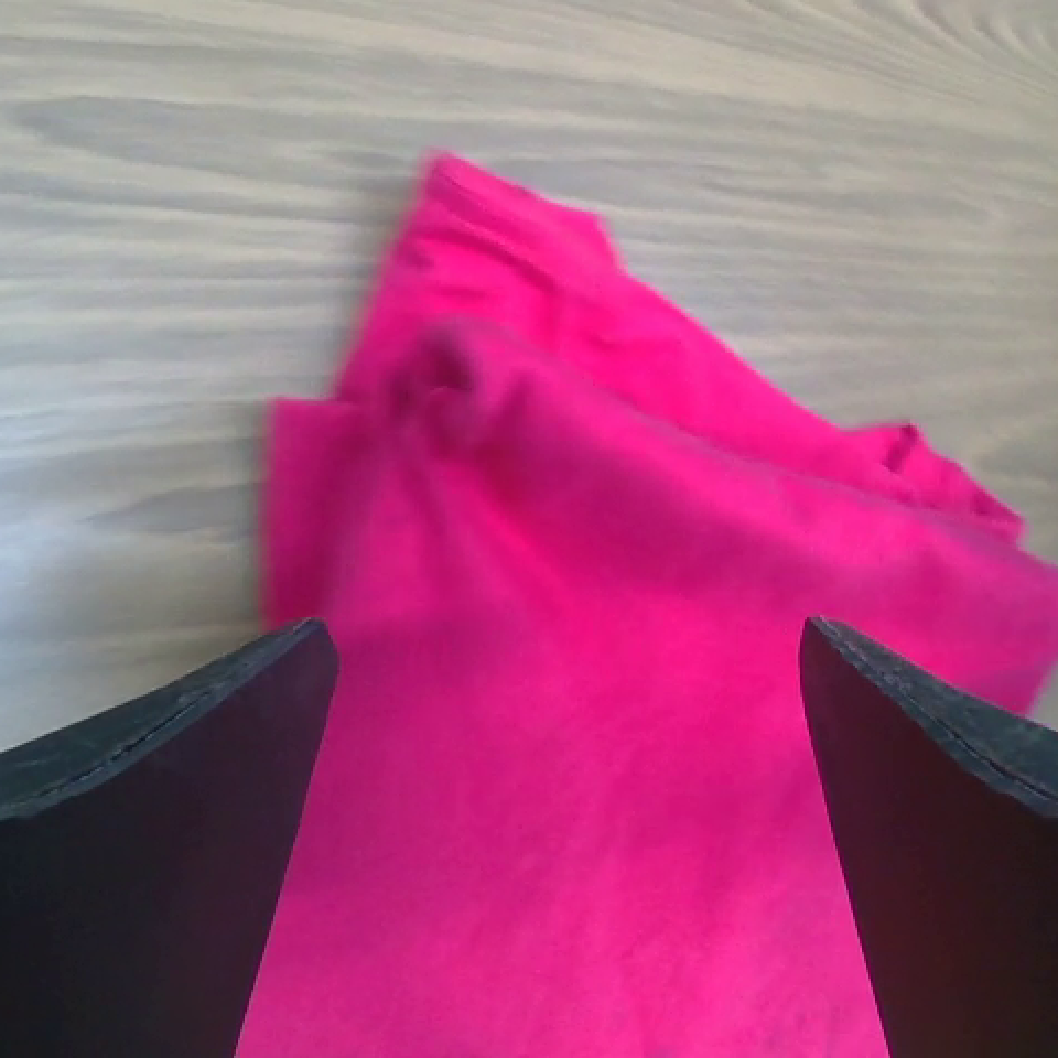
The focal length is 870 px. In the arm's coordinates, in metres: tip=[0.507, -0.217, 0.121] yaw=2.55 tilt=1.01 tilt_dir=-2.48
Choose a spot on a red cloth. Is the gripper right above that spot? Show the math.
Red cloth: at (565, 534)
Spot straight below the gripper: (429, 618)
Error right in the picture ≈ 0.038 m
Error up in the picture ≈ 0.023 m
Picture right, in the arm's axes = (cos(yaw), sin(yaw)) = (cos(2.55), sin(2.55)) = (-0.830, 0.558)
Picture up, in the arm's axes = (-sin(yaw), cos(yaw)) = (-0.558, -0.830)
Move = error right * picture right + error up * picture up = 0.038 * (-0.830, 0.558) + 0.023 * (-0.558, -0.830) = (-0.044, 0.002) m
New position = tip + move = (0.507, -0.217) + (-0.044, 0.002) = (0.463, -0.215) m
Distance to move = sqrt((-0.044)^2 + 0.002^2) = 0.044 m
Lined up (within 0.02 m)? 0.044 >= 0.02, so no
